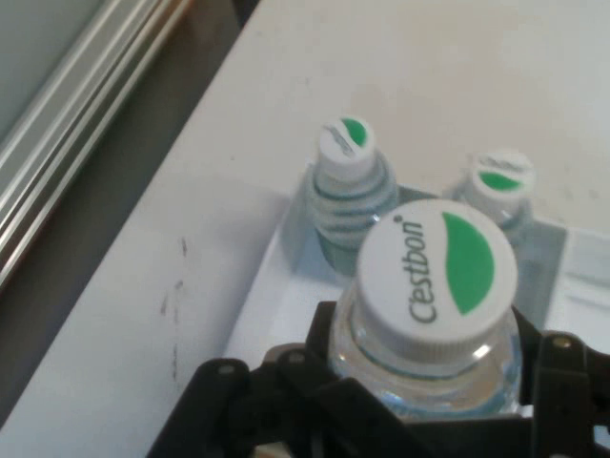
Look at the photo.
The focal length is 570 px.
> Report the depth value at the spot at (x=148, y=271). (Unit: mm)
500mm
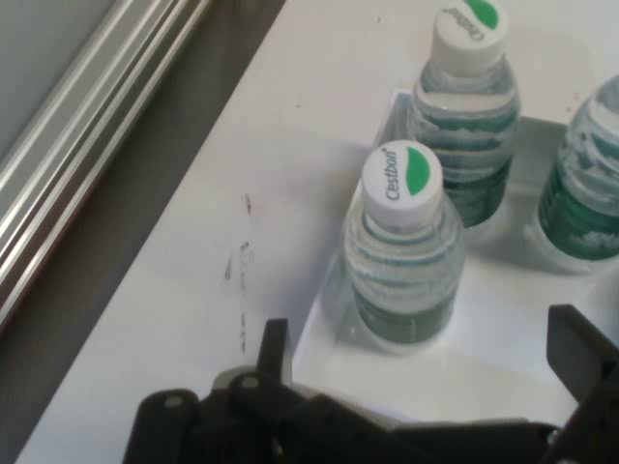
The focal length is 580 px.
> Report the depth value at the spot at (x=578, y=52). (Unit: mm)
464mm
